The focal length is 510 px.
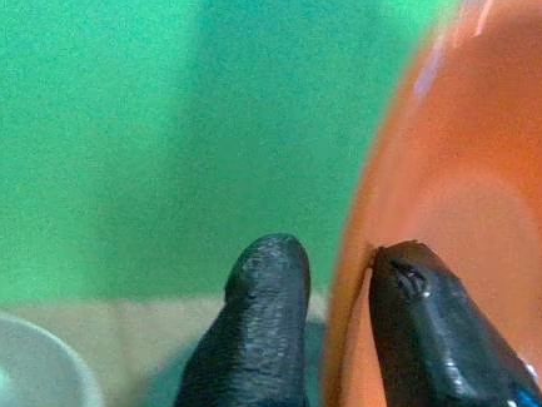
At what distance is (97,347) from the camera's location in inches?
14.82

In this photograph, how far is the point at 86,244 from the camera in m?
0.40

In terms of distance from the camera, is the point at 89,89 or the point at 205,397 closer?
the point at 205,397

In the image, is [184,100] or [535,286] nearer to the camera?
[535,286]

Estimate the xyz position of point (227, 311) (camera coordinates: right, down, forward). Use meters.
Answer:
(-0.006, 0.016, 0.073)

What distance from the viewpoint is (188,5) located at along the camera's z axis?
361 millimetres

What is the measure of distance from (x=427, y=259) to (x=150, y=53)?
12.72 inches

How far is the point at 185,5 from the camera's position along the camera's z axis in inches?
14.20

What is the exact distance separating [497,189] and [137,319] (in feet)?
1.11

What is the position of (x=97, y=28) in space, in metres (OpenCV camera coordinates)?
(-0.114, -0.115, 0.344)

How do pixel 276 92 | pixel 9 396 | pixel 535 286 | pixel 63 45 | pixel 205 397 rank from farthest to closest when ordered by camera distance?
pixel 276 92 → pixel 63 45 → pixel 9 396 → pixel 535 286 → pixel 205 397

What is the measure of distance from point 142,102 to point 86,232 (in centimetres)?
10.7

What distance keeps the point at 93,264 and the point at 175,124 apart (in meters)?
0.13

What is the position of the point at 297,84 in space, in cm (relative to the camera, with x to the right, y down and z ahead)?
(2.2, -9.6, 41.4)

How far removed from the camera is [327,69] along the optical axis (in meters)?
0.42

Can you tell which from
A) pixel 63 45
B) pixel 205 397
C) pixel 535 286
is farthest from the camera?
pixel 63 45

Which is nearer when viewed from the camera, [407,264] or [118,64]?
[407,264]

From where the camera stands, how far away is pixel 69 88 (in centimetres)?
35.1

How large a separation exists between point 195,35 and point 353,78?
13.7cm

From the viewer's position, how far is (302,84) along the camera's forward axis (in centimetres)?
41.6

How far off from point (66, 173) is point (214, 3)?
0.16 m

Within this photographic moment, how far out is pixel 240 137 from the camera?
414 millimetres

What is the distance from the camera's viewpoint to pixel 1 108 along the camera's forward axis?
341mm
